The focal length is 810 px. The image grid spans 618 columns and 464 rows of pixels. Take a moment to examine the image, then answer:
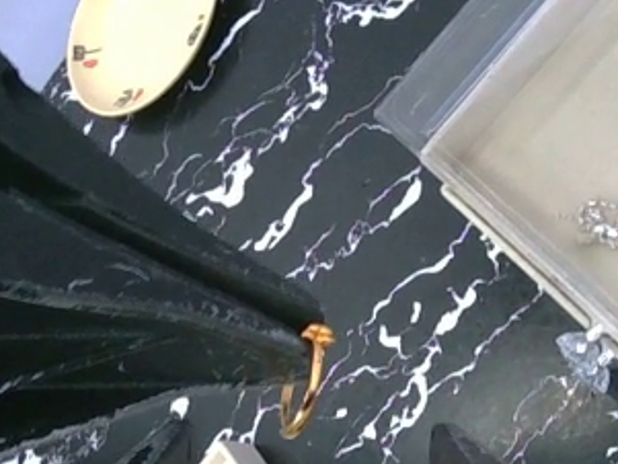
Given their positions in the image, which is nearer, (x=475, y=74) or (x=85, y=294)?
(x=85, y=294)

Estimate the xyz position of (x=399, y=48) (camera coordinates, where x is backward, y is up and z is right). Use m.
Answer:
(-0.482, 0.105, 0.052)

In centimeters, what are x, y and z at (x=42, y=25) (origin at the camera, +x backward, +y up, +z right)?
(-68.3, 16.7, -21.8)

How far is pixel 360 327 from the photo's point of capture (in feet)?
1.445

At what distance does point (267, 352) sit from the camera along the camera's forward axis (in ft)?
0.517

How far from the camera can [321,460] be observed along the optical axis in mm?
429

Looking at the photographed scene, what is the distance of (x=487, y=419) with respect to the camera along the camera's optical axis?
38.2cm

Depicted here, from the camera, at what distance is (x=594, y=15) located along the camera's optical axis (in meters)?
0.365

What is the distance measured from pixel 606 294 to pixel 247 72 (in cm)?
30.9

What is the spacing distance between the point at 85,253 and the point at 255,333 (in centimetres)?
3.9

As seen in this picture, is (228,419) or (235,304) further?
(228,419)

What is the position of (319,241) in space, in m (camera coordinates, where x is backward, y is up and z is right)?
(-0.474, -0.006, 0.006)

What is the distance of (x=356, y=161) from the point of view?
47.7 cm

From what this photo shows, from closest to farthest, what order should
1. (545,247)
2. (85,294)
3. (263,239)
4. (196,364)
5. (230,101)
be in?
(85,294), (196,364), (545,247), (263,239), (230,101)

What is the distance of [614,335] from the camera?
0.306 metres

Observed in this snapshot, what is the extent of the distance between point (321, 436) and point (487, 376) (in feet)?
0.332

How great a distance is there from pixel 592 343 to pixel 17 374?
236mm

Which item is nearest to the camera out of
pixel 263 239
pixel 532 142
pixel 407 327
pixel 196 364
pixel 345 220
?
pixel 196 364

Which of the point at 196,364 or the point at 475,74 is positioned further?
the point at 475,74

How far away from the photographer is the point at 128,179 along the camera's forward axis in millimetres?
152

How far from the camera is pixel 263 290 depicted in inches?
6.48

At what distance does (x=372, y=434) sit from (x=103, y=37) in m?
0.393

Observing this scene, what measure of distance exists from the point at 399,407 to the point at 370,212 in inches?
4.45
